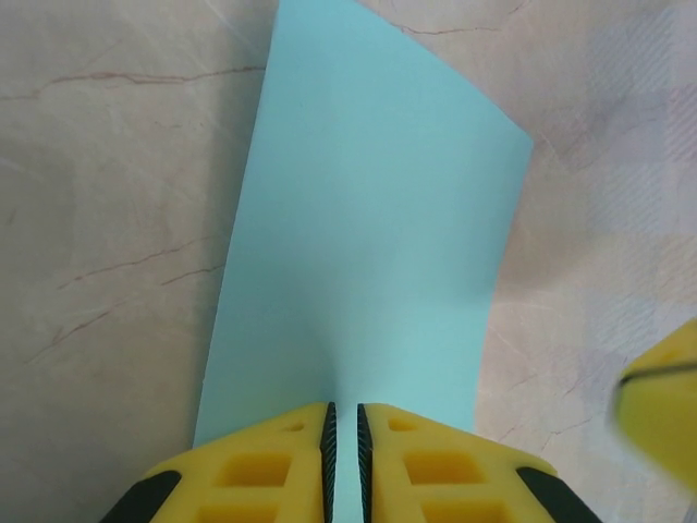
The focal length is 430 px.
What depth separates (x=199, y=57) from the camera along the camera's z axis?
7.0 centimetres

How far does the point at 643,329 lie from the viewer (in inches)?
10.23

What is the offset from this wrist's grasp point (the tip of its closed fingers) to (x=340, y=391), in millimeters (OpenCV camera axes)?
(-1, -6, 5)

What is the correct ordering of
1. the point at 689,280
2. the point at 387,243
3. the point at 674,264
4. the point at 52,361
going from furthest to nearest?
1. the point at 689,280
2. the point at 674,264
3. the point at 387,243
4. the point at 52,361

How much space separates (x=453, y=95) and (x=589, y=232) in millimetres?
113

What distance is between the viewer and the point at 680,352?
0.104 meters

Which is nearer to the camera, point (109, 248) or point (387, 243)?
point (109, 248)

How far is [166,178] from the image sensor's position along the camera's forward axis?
0.068 m

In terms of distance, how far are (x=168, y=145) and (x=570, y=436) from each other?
0.210m

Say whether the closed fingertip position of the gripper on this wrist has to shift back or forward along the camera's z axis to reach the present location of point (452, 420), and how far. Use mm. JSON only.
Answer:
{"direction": "forward", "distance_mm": 37}

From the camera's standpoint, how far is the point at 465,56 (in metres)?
0.117

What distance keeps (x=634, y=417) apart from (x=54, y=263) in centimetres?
11.8

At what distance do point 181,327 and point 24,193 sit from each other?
0.030 meters

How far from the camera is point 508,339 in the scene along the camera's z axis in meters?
0.148

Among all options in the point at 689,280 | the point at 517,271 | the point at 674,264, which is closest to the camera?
the point at 517,271

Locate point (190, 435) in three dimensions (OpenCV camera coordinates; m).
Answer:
(-0.027, 0.031, 0.075)

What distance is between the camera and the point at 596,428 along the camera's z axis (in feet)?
0.720

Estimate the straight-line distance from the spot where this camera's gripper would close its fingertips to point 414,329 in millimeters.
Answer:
32

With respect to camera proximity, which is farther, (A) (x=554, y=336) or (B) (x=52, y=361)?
(A) (x=554, y=336)

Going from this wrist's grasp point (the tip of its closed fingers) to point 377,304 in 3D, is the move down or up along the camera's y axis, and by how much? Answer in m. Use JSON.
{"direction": "up", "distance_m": 0.025}

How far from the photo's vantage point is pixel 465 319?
12.8cm

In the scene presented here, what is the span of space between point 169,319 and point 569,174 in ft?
0.524

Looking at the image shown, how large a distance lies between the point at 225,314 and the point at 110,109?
0.038 m

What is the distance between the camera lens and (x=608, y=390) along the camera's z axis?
227mm

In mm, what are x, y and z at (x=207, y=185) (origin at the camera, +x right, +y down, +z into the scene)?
(-23, -13, 73)

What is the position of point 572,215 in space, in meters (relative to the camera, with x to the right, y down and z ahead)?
(0.094, -0.020, 0.174)

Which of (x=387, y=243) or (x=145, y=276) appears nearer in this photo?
(x=145, y=276)
